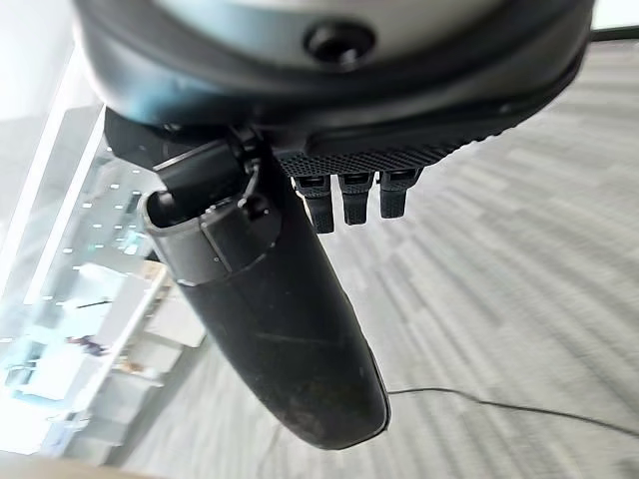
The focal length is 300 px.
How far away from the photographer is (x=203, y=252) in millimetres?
65

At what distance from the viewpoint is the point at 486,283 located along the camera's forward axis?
0.860 meters

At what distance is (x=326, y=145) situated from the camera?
2.43 inches

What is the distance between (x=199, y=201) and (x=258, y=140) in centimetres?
1.8

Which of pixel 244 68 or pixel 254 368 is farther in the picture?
pixel 254 368

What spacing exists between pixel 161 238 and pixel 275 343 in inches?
1.55

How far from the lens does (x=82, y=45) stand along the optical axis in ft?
0.164

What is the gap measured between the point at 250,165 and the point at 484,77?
45mm

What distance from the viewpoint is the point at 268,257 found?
0.071m

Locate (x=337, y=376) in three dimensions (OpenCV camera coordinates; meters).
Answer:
(0.006, 0.039, 0.092)

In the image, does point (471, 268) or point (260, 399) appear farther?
point (471, 268)

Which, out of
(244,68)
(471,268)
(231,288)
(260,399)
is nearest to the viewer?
(244,68)

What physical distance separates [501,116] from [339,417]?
96 millimetres

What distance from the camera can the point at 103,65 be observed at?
0.049 metres

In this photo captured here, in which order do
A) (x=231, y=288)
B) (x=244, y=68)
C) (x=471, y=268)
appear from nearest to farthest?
(x=244, y=68) < (x=231, y=288) < (x=471, y=268)

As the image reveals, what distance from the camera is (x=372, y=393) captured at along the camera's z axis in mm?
103

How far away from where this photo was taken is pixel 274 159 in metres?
0.065

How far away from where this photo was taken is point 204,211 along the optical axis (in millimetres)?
65

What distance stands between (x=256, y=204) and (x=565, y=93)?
54.89 inches

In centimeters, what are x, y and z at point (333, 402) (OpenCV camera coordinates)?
(0.5, 4.9, 9.5)

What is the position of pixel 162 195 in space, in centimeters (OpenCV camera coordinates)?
(-3.3, -1.2, 6.3)

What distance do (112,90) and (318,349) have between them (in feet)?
0.244

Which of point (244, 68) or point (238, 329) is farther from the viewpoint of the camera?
point (238, 329)
